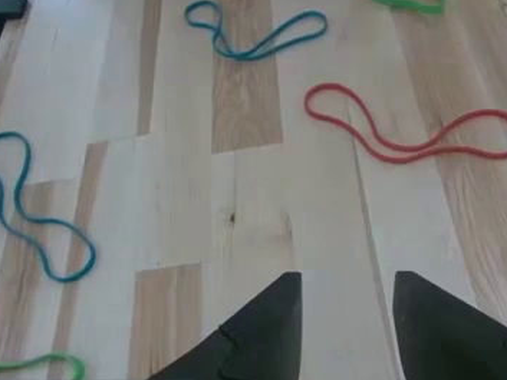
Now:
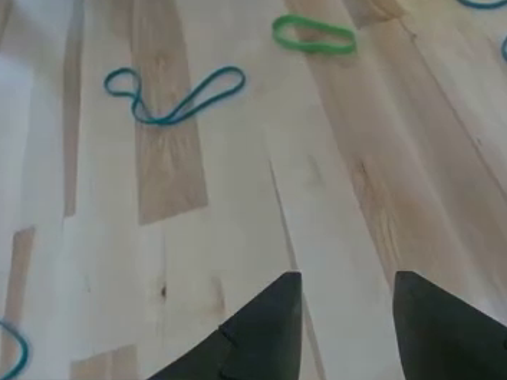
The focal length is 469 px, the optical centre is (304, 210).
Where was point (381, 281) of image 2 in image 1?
[451, 236]
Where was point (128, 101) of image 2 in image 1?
[208, 33]
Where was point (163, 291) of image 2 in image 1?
[231, 217]
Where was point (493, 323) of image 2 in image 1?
on the gripper
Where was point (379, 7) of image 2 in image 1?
out of view
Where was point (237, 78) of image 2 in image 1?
[320, 23]
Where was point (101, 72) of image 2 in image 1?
[182, 2]
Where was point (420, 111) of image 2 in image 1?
[505, 78]
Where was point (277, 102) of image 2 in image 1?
[359, 52]
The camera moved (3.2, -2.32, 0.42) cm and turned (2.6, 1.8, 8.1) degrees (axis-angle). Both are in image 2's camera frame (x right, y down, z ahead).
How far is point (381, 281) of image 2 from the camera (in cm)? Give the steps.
Same point in image 1: (451, 236)
Lens distortion: small
With the camera's turn undone = (451, 236) rotated by (-2.6, -1.8, -8.1) degrees = (439, 237)
Disparity in x = 439 − 381 = 58 px
Pixels from centre = 439 − 304 = 135 px
Depth = (focal length × move right − pixels from centre × move ahead) / disparity = (469 × 3.2 − 135 × 0.42) / 58 = (1500.8 − 56.7) / 58 = 1444.1 / 58 = 24.9 cm
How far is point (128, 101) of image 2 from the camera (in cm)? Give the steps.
Same point in image 1: (208, 33)
Lens distortion: small
With the camera's turn undone = (208, 33) rotated by (-2.6, -1.8, -8.1) degrees = (172, 72)
Disparity in x = 172 − 128 = 44 px
Pixels from centre = 172 − 304 = -132 px
Depth = (focal length × move right − pixels from centre × move ahead) / disparity = (469 × 3.2 − (-132) × 0.42) / 44 = (1500.8 − (-55.44)) / 44 = 1556.24 / 44 = 35.4 cm
